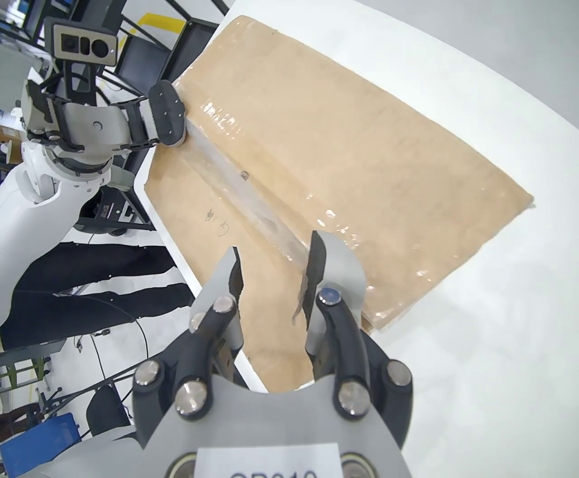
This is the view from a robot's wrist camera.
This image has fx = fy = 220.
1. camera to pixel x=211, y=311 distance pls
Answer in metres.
0.083 metres
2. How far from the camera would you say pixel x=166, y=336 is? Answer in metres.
1.246 metres
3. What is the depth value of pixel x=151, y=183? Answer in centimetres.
27.8 centimetres
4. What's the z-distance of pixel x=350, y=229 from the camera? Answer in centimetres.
15.6 centimetres
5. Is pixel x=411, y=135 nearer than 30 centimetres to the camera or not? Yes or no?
yes
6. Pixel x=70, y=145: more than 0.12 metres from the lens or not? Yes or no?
yes
